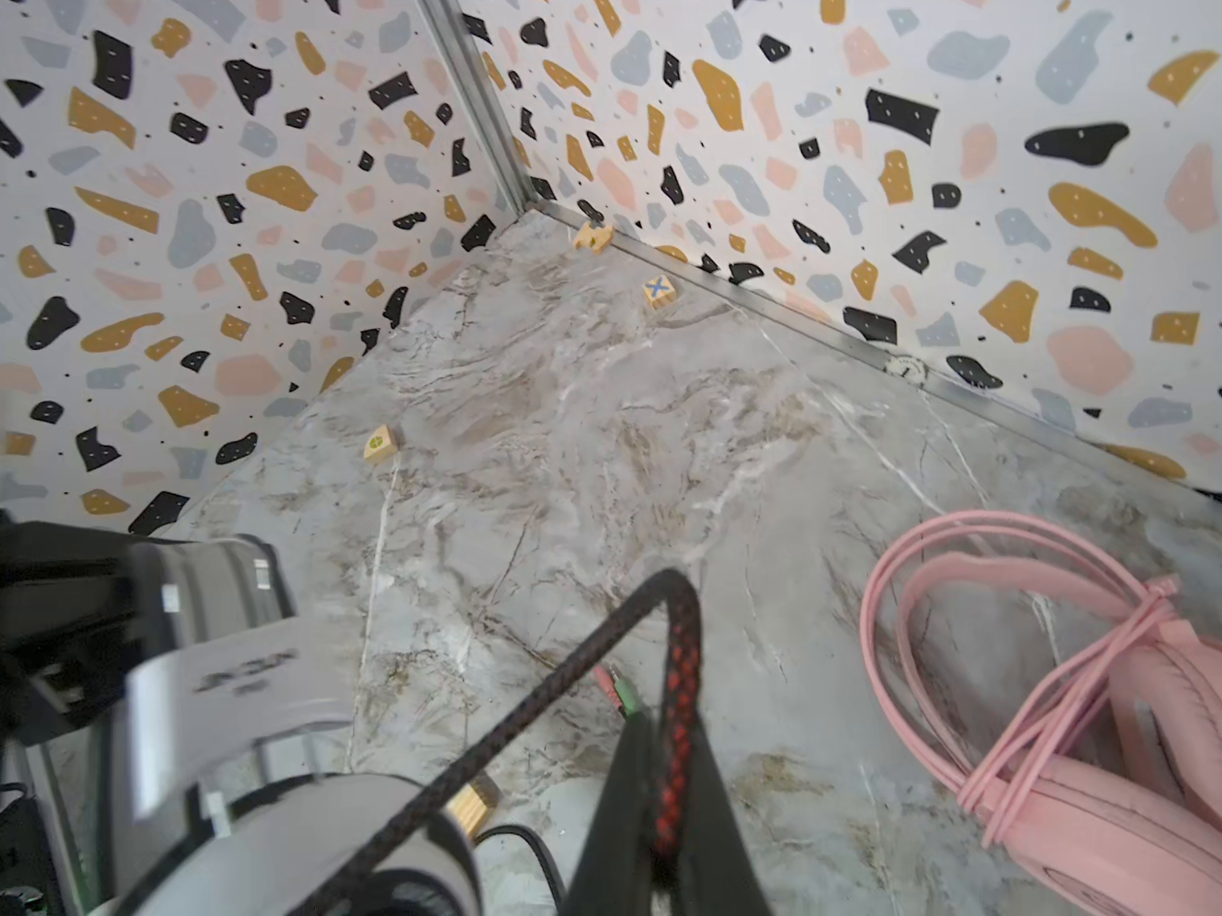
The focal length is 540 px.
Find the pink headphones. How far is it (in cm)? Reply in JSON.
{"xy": [1190, 837], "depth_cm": 23.5}
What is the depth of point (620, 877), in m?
0.061
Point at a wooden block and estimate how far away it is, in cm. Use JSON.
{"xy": [381, 442], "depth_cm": 56.6}
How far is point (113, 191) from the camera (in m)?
0.494
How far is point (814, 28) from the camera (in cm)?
37.9
